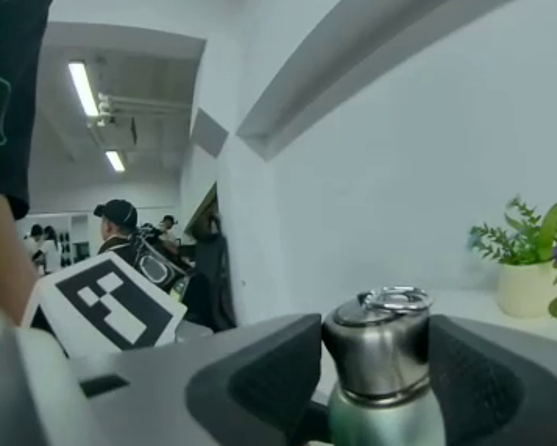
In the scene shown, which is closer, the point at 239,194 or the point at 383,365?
the point at 383,365

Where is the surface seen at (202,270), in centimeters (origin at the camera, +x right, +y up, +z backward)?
(-52.3, -31.8, -168.2)

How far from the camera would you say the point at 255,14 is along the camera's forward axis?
107.2 centimetres

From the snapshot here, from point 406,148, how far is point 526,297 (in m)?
0.418

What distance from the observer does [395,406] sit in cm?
8.8

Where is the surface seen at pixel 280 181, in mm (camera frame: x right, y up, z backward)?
(3, 199, -1168)

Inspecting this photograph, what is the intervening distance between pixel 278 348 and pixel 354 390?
0.170ft

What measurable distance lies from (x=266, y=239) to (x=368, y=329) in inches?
46.25

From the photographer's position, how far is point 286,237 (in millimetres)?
1168

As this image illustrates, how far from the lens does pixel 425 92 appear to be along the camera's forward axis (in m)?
0.416

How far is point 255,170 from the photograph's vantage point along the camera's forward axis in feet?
4.234

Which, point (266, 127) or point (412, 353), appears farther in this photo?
point (266, 127)

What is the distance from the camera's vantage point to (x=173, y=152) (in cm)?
454.0

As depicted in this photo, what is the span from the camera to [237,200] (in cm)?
126.3

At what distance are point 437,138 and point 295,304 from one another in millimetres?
999

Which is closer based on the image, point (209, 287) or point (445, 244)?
point (445, 244)

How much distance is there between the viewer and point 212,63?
51.04 inches
